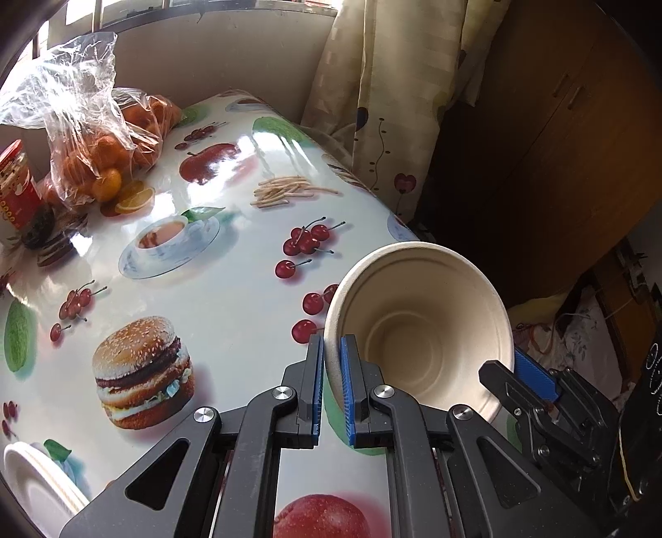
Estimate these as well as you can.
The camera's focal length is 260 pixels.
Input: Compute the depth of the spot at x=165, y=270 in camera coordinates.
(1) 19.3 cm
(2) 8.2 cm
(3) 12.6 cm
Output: (1) 19.3 cm
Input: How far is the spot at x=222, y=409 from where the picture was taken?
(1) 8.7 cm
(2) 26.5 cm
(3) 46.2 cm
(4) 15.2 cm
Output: (4) 15.2 cm
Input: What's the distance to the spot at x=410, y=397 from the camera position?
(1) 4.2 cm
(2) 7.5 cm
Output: (2) 7.5 cm
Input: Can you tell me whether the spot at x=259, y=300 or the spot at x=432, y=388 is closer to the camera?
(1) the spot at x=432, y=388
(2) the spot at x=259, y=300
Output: (1) the spot at x=432, y=388
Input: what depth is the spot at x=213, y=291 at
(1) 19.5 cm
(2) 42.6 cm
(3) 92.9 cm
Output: (1) 19.5 cm
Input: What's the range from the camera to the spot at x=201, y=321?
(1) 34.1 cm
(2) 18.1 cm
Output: (2) 18.1 cm
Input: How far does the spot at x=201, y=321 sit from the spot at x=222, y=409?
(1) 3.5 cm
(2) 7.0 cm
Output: (2) 7.0 cm
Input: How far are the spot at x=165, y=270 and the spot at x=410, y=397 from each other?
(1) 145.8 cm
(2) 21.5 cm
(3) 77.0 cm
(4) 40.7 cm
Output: (2) 21.5 cm
